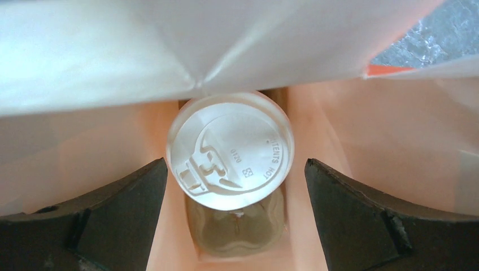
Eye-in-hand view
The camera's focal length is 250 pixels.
Still short of the cardboard carrier located at (237, 226) after the jaws advance 4 cm straight ahead? (Y/N) N
